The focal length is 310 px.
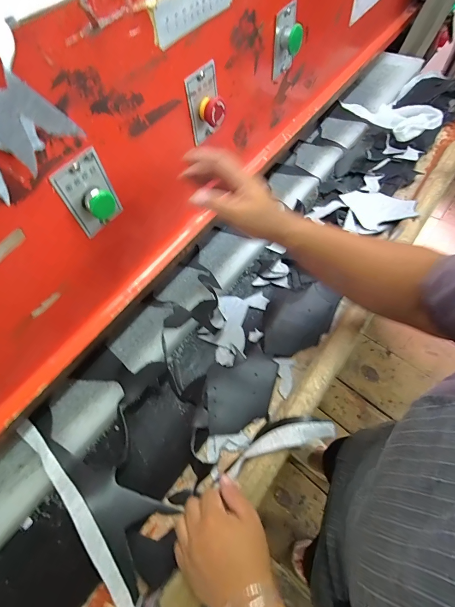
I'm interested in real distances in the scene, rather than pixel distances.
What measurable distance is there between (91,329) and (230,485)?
29.0 centimetres

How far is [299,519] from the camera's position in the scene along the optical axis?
1.11 m

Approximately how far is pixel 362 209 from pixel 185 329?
0.43 m

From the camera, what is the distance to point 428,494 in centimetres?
22.6

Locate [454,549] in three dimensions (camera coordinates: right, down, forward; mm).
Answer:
(129, 140, 184)

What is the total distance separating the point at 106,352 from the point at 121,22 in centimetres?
42.2

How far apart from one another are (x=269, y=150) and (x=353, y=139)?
228 millimetres

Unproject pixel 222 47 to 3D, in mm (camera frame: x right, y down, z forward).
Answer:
(-7, -340, 402)

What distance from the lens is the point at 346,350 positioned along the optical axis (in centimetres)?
46.2

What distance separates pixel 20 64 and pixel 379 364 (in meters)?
1.46

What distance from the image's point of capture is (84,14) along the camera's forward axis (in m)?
0.25

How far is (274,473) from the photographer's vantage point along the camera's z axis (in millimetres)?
387

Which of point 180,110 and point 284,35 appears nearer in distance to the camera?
point 180,110

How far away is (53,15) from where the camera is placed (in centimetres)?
24.1

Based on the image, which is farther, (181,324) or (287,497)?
(287,497)

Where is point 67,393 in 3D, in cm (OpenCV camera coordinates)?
(-24.8, 13.9, 47.3)

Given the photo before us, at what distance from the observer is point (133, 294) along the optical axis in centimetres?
49.0

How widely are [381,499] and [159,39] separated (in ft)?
1.61

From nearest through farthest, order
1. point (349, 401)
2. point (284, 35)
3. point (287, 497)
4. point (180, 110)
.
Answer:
point (180, 110), point (284, 35), point (287, 497), point (349, 401)

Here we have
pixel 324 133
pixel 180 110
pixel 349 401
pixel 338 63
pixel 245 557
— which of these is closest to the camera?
pixel 245 557

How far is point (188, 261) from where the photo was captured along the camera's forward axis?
577mm

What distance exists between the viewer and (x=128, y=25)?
0.954 ft

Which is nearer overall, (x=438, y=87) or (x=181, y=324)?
(x=181, y=324)
